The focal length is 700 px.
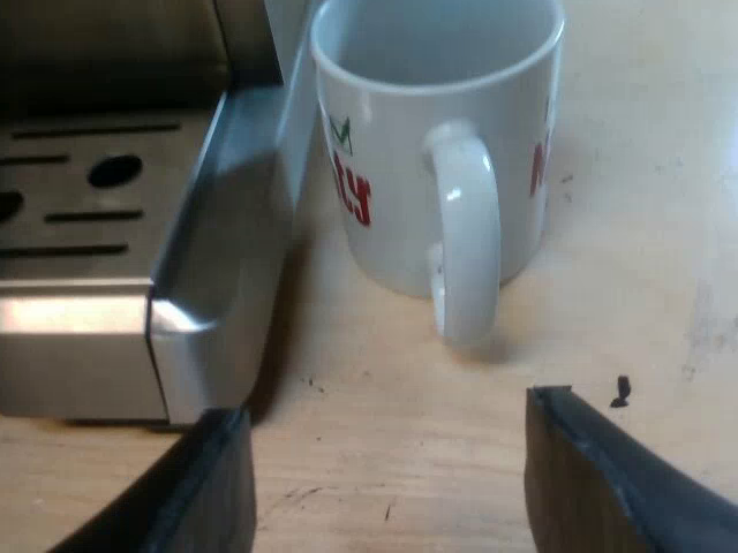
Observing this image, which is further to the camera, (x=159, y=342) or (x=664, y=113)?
(x=664, y=113)

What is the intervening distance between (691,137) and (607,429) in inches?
9.98

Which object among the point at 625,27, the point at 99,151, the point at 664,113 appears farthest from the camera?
the point at 625,27

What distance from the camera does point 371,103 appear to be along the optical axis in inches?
8.15

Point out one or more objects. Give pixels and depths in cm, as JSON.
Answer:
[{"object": "tray", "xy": [219, 230], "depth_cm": 22.8}]

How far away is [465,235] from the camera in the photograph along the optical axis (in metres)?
0.19

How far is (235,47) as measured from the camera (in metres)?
0.27

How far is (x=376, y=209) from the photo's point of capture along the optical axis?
24.2cm

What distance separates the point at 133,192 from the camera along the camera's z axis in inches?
9.41

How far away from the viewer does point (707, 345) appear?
0.24m

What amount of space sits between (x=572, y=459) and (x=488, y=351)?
148 millimetres

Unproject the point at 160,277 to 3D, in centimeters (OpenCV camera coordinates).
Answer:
(-6.5, -0.4, 21.1)

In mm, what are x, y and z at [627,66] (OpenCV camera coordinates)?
(126, -114, 361)

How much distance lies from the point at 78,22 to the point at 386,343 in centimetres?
16.9

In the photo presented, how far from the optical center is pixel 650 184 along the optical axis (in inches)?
11.85

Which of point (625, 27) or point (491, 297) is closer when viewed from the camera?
point (491, 297)

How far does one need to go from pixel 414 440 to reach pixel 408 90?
0.11m

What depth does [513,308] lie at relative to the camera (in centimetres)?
26.3
